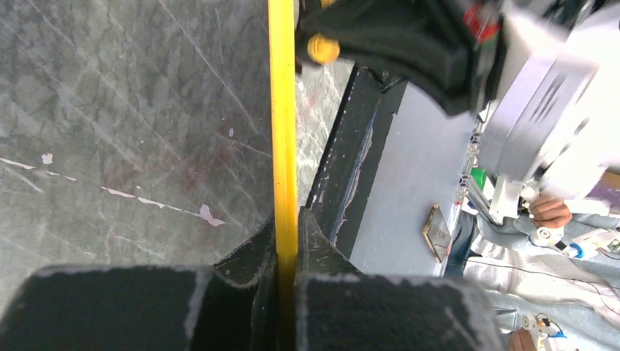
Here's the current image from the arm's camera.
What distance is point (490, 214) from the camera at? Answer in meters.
1.031 meters.

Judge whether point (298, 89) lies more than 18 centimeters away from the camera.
Yes.

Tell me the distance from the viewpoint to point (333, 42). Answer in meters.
0.216 meters.

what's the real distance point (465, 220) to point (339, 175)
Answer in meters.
0.902 meters.

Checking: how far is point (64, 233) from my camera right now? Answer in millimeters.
221 millimeters.

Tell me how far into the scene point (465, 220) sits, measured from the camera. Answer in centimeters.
114.9 centimeters.

